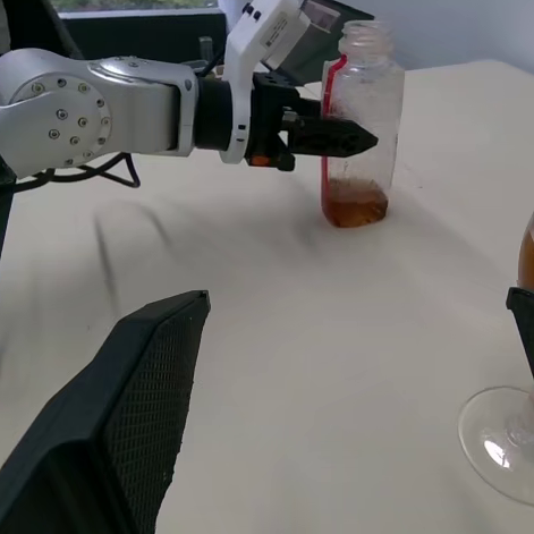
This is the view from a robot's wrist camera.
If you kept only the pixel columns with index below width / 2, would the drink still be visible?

No

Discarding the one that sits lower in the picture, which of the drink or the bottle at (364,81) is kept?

The bottle

